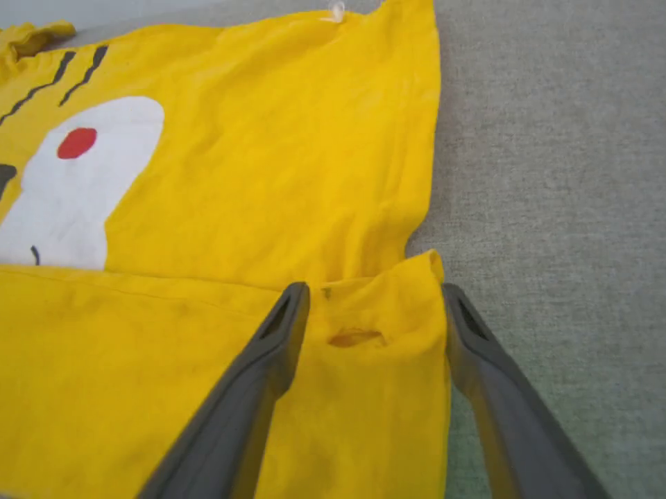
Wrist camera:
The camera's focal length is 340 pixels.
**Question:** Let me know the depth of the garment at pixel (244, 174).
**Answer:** 0.163 m.

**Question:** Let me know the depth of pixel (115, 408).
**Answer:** 0.124 m.

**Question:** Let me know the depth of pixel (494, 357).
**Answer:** 0.074 m.

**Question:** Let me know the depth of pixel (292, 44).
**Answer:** 0.192 m.

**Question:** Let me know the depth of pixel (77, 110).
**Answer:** 0.219 m.

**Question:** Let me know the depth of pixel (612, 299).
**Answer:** 0.109 m.

